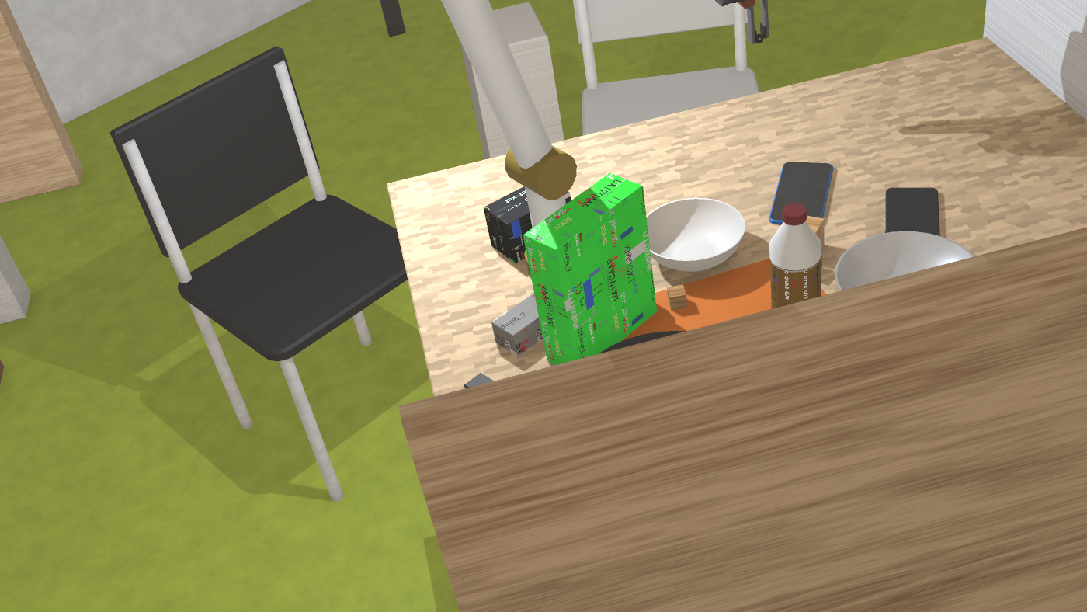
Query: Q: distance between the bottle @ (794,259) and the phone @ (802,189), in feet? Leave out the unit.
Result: 1.1
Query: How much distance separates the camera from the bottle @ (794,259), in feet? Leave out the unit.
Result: 5.0
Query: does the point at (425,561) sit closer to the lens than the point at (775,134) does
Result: no
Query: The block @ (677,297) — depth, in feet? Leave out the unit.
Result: 5.4
